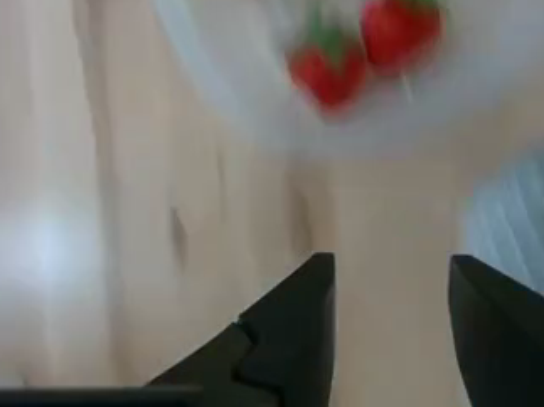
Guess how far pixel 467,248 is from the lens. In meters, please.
Around 0.229 meters.

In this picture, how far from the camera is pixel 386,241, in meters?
Around 0.251 meters.

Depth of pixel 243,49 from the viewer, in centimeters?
Around 27.3 centimeters.

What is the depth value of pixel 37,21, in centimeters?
Around 35.5 centimeters.

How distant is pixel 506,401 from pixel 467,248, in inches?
Around 6.4 inches.

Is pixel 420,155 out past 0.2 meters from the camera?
Yes.

